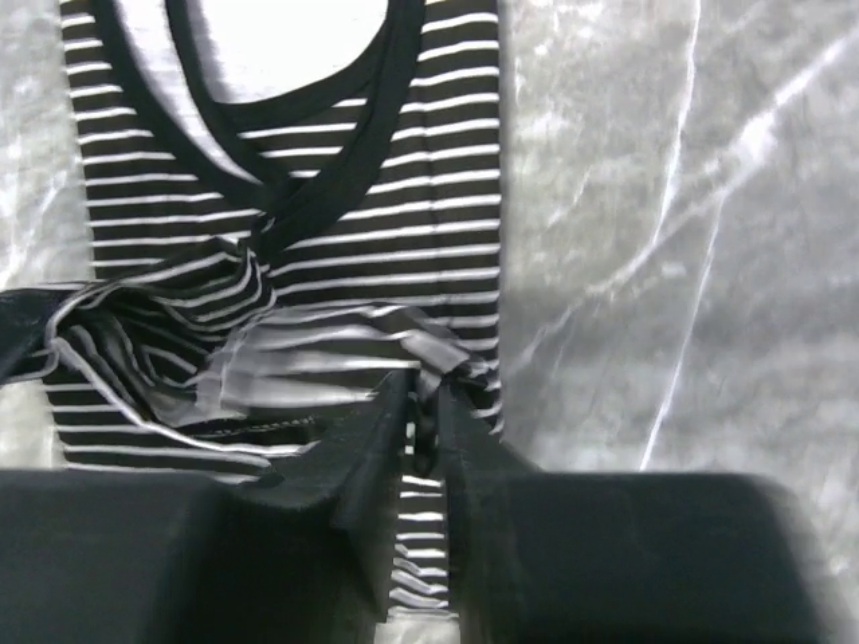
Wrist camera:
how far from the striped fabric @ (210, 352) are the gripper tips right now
11.0 cm

